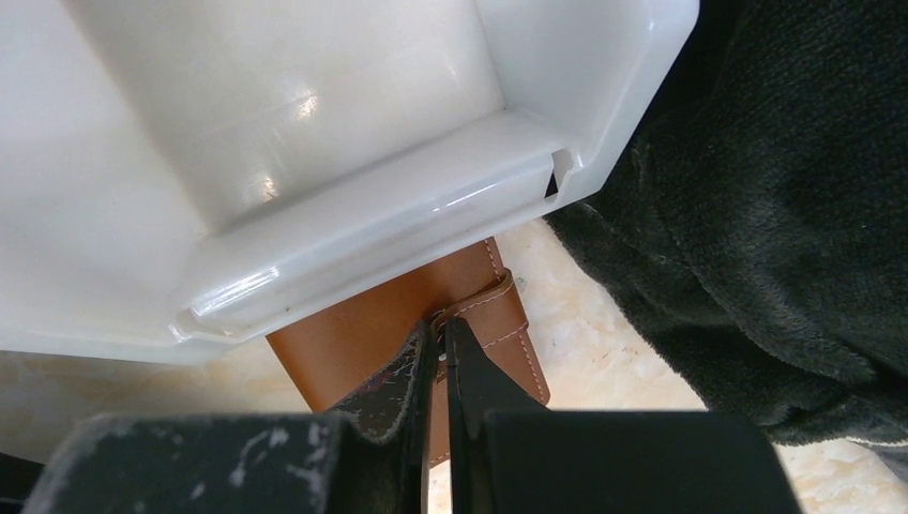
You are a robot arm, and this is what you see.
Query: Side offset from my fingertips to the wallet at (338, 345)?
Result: left 3.3cm
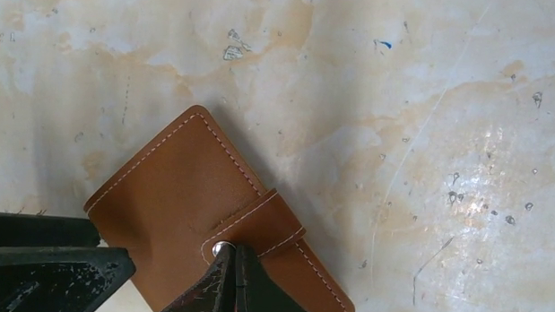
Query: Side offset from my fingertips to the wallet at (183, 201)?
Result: left 2.3cm
